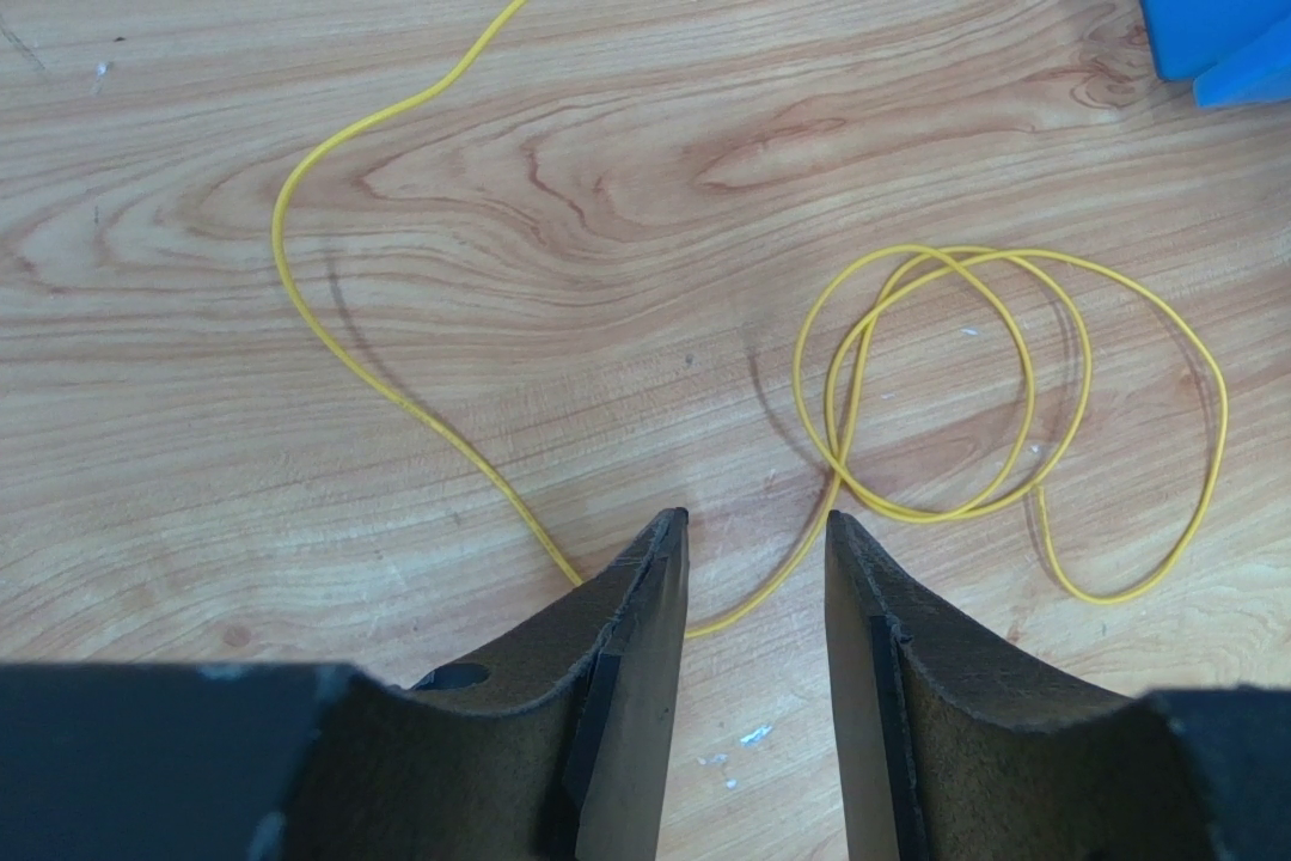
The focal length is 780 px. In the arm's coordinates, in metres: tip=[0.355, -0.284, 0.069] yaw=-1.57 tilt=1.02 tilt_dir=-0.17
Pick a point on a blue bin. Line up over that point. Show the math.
Blue bin: at (1260, 49)
Spot straight below the gripper: (699, 535)
Offset right in the image ≈ 0.141 m
Offset up in the image ≈ 0.131 m
Image right, in the arm's axes = (cos(yaw), sin(yaw)) = (cos(-1.57), sin(-1.57)) = (0.001, -1.000)
Image up, in the arm's axes = (-sin(yaw), cos(yaw)) = (1.000, 0.001)
Move = offset right × image right + offset up × image up = 0.141 × (0.001, -1.000) + 0.131 × (1.000, 0.001) = (0.131, -0.141) m
Goal = tip + move = (0.355, -0.284) + (0.131, -0.141) = (0.486, -0.425) m
Distance to move = √(0.131² + (-0.141)²) = 0.192 m
Lined up already (within 0.02 m)? 0.192 ≥ 0.02, so no
